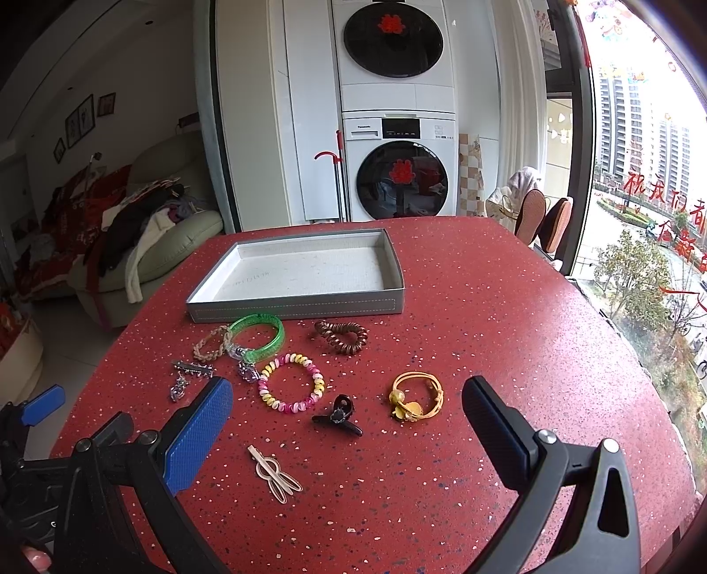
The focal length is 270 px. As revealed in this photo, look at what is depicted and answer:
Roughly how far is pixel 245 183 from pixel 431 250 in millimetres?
992

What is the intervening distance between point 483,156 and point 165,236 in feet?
5.675

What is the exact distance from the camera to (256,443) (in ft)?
0.657

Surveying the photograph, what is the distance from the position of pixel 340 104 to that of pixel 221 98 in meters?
0.590

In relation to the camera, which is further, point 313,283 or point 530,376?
point 313,283

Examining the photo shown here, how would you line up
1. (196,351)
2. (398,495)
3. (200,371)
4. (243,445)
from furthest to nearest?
(196,351)
(200,371)
(243,445)
(398,495)

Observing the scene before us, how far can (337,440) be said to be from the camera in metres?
0.202

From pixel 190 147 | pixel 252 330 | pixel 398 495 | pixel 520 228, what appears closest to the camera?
pixel 398 495

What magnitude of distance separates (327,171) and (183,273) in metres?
1.093

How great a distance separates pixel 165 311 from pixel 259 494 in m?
0.351

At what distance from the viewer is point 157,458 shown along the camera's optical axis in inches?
2.18

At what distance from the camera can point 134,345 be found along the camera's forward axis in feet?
1.043

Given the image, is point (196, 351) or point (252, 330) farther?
point (252, 330)

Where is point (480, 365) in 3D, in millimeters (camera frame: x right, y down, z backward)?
(137, 65, -250)

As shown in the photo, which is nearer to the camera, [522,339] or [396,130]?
[522,339]

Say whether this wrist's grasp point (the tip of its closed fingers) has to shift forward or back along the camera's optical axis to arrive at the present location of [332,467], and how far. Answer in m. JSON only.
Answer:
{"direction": "forward", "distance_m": 0.052}

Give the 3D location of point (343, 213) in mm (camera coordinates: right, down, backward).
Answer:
(-11, -429, -1286)

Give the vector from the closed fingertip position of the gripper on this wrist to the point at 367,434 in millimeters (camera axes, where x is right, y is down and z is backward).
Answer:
(16, 73, -75)

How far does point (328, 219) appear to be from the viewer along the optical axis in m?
1.521

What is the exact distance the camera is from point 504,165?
1.075 m

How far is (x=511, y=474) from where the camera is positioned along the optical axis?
0.060 meters

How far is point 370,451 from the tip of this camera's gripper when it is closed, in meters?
0.104

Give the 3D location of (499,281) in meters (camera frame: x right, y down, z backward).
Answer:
(0.238, -0.031, -0.374)

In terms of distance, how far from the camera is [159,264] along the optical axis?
3.103 feet

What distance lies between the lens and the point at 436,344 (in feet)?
0.929

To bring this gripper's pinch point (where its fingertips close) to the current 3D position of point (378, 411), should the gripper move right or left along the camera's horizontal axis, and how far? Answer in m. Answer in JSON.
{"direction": "right", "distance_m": 0.027}

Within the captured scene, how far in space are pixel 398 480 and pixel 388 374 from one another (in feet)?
0.353
